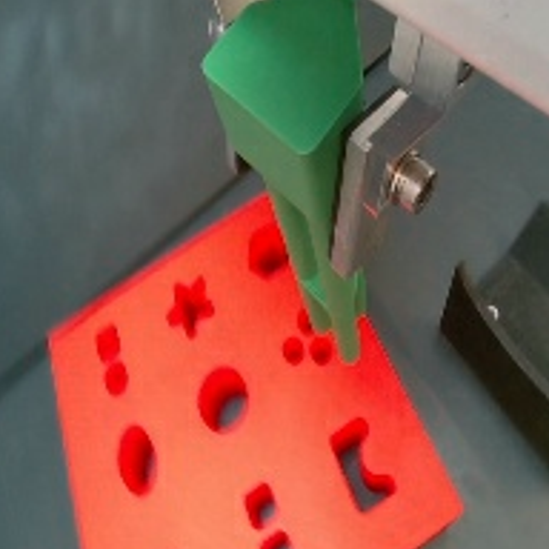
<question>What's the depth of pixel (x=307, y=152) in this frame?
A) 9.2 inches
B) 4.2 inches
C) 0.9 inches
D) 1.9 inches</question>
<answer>B</answer>
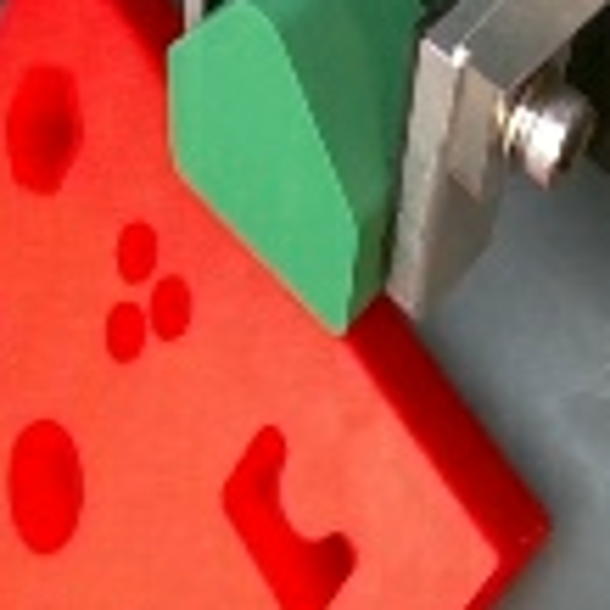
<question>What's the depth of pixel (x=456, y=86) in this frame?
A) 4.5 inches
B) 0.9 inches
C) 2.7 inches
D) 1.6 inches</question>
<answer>A</answer>
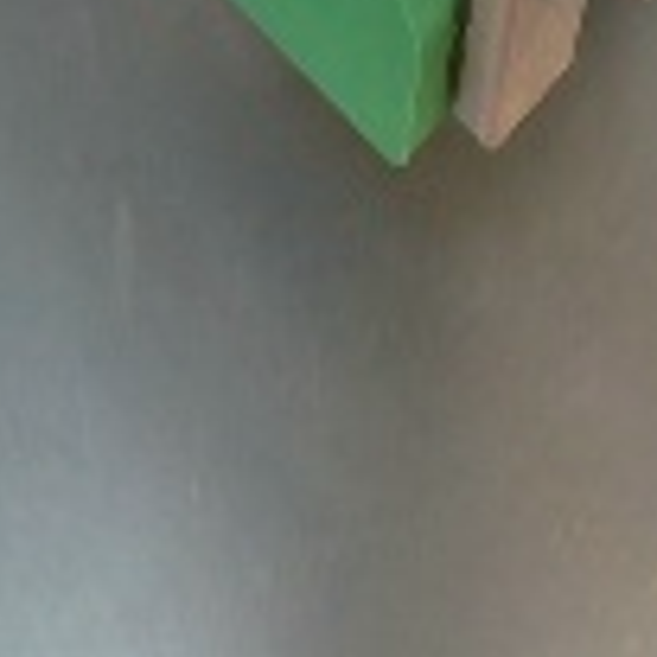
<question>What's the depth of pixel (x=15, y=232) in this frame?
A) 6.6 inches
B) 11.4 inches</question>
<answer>A</answer>
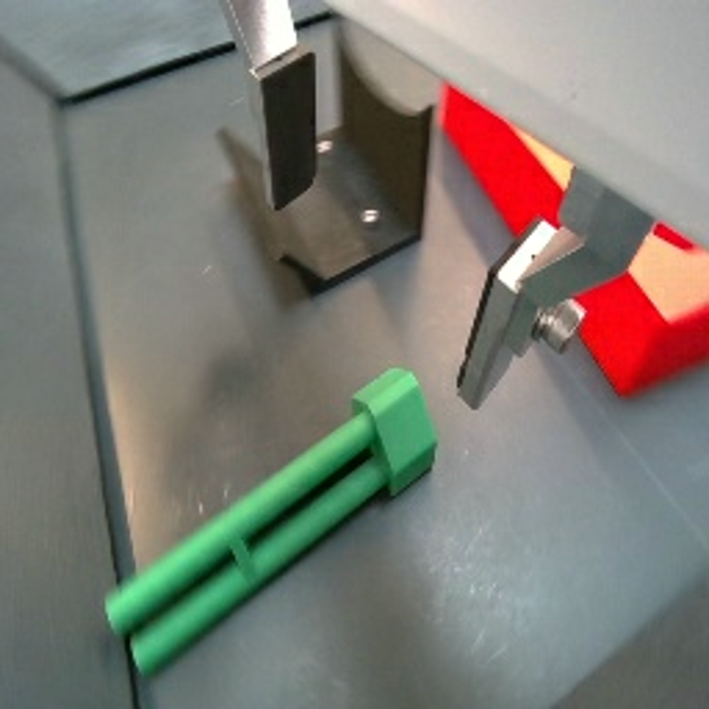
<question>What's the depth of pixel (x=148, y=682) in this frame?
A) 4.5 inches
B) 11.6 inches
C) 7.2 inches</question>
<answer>C</answer>
